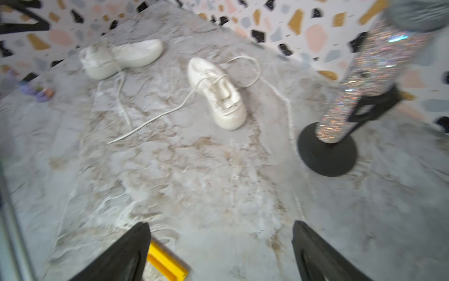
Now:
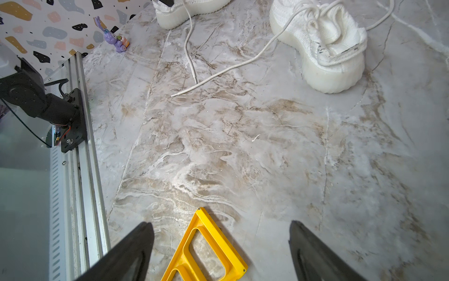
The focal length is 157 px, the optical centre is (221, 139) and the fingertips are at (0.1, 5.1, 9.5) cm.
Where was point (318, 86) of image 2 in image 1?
[223, 126]
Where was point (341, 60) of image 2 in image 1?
[229, 112]
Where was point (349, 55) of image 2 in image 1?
[233, 108]
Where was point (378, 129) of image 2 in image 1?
[259, 150]
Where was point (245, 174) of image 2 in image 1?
[180, 200]
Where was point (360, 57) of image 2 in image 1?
[241, 108]
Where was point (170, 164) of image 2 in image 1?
[112, 207]
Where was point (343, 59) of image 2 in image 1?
[231, 111]
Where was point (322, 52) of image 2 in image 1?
[218, 107]
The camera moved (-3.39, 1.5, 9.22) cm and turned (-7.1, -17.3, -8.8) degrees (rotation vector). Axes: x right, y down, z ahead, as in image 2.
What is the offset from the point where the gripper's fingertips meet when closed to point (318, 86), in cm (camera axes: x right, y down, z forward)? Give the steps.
Same point in image 1: (223, 126)
Lens distortion: small
With the camera's turn undone = (223, 126) rotated by (7.1, 17.3, 8.8) degrees = (276, 109)
Disparity in x = 276 − 318 = -42 px
Pixels from centre = 276 − 221 = 55 px
Depth = (focal length × move right − pixels from centre × move ahead) / disparity = (157 × (-3.39) − 55 × 9.22) / (-42) = (-532.23 − 507.1) / (-42) = -1039.33 / (-42) = 24.7 cm
Right of the camera ≈ 15.3 cm
Down from the camera ≈ -7.7 cm
Offset = (right, down, depth) − fingertips = (15.3, -7.7, 24.7) − (0.1, 5.1, 9.5) = (15.2, -12.8, 15.2) cm
Would closing now pinch that exact spot? no
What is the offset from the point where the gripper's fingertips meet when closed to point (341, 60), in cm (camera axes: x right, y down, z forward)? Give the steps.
Same point in image 1: (229, 112)
Lens distortion: small
With the camera's turn undone = (229, 112) rotated by (7.1, 17.3, 8.8) degrees = (286, 94)
Disparity in x = 286 − 341 = -55 px
Pixels from centre = 286 − 221 = 65 px
Depth = (focal length × move right − pixels from centre × move ahead) / disparity = (157 × (-3.39) − 65 × 9.22) / (-55) = (-532.23 − 599.3) / (-55) = -1131.53 / (-55) = 20.6 cm
Right of the camera ≈ 15.8 cm
Down from the camera ≈ -9.6 cm
Offset = (right, down, depth) − fingertips = (15.8, -9.6, 20.6) − (0.1, 5.1, 9.5) = (15.7, -14.7, 11.1) cm
Would closing now pinch that exact spot? no
